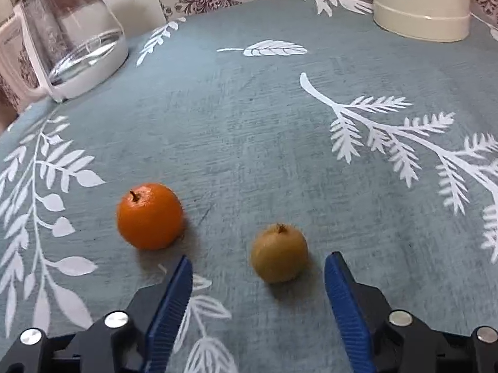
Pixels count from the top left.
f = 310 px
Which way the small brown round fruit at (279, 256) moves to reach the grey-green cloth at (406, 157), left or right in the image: right.
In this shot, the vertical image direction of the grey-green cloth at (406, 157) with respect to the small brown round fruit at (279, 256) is up.
